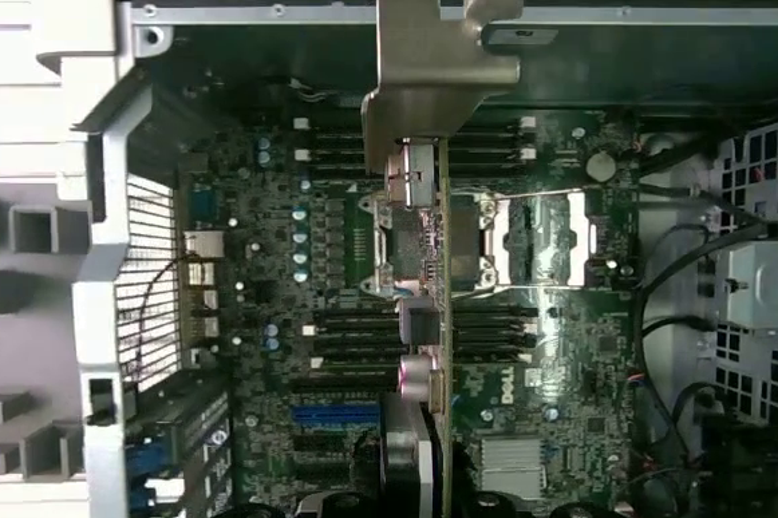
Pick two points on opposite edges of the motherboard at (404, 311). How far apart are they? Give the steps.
True span ≈ 29.8 cm
Endpoints: (192, 311), (628, 311)
Span in pixels = 628 - 192 = 436 px
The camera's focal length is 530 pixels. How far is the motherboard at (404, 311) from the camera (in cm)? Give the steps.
Distance from the camera = focal length · true span / span in pixels = 530 · 29.8 / 436 = 36.2 cm
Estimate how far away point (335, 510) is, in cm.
10.3
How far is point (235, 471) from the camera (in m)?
0.371
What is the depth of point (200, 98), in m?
0.280
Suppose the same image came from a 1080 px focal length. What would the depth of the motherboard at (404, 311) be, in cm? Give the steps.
Distance from the camera = focal length · true span / span in pixels = 1080 · 29.8 / 436 = 73.8 cm
